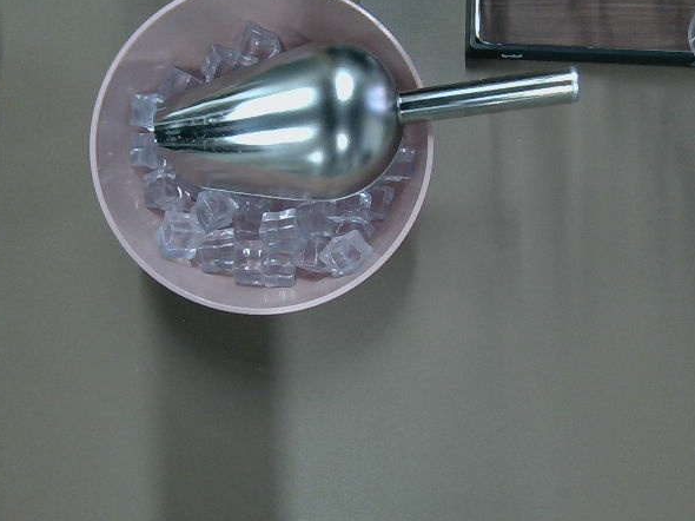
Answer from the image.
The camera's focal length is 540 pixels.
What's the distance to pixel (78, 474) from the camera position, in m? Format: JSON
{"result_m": 0.395}

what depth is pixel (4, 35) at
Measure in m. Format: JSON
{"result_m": 0.414}

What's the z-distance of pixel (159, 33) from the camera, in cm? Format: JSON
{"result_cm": 33.0}

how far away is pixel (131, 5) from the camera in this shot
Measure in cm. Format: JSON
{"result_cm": 41.8}

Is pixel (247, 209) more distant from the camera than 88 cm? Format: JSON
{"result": false}

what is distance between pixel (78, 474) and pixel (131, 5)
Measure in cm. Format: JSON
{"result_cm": 35.4}

